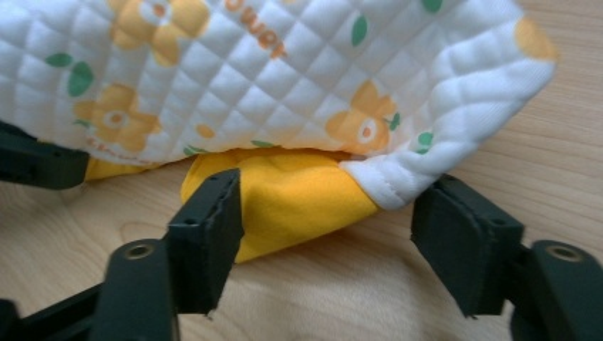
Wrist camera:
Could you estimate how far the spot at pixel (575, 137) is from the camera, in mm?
127 millimeters
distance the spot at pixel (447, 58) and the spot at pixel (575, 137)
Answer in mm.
97 millimeters
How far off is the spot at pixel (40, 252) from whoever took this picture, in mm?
149 millimeters
